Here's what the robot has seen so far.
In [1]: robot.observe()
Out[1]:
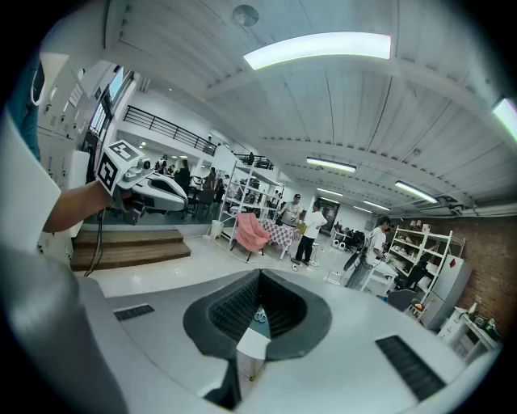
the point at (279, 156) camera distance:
5.0 metres
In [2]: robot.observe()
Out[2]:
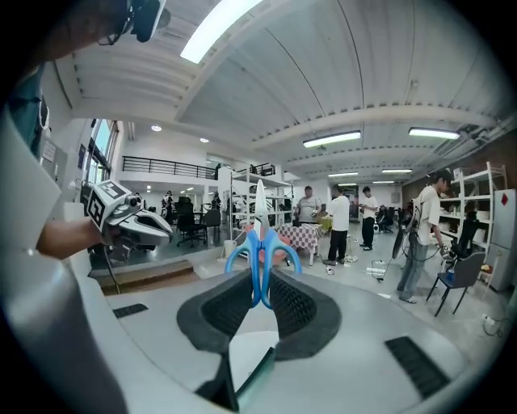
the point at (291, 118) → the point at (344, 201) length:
2.3 metres
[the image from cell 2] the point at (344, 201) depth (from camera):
2.4 metres
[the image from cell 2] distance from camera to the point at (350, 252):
3.2 metres
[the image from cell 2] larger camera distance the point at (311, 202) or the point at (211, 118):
the point at (311, 202)
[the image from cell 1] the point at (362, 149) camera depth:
2.4 metres
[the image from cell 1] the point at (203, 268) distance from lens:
2.0 metres
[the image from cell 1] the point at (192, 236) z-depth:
3.0 metres
